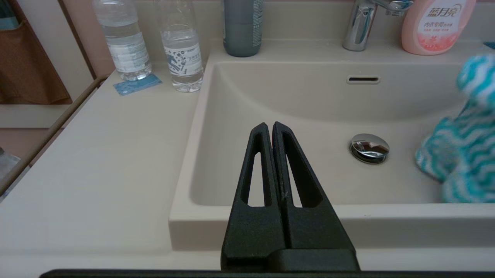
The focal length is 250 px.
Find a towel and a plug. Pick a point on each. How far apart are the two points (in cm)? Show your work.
Towel: pixel (460, 154), depth ≈ 33.7 cm
Plug: pixel (369, 147), depth ≈ 44.9 cm
Difference across the image ≈ 7.0 cm
Depth difference = 44.9 − 33.7 = 11.2 cm
Distance = √(difference across the image² + depth difference²) = √(7.0² + 11.2²) = 13.2 cm
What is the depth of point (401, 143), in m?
0.466
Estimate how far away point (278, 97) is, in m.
0.489
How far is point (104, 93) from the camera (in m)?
0.465
